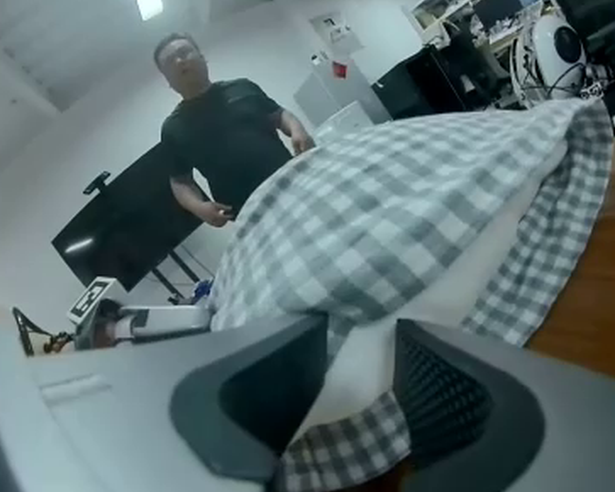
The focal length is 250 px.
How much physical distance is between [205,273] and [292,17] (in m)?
2.685

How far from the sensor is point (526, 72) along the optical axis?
0.702m

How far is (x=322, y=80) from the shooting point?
1.874 metres

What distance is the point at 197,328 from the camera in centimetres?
23.8

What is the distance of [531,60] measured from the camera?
651 mm

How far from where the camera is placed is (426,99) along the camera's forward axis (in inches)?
50.45

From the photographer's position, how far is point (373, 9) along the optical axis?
7.748ft

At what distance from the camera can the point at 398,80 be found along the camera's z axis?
130.4cm

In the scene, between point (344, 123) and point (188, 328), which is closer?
point (188, 328)

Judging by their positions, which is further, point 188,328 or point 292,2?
point 292,2

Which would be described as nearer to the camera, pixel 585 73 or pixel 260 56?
pixel 585 73

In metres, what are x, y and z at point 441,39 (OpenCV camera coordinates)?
(0.959, -1.543, 1.385)

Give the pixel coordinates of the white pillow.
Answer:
(354, 367)

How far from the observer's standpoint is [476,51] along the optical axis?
1.323 meters

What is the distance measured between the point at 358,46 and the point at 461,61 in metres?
1.403

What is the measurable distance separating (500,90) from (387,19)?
6.669 ft

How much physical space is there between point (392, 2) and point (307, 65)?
1.851 meters

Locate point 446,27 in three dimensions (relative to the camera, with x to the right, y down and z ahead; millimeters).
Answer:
(1007, -1658, 1349)
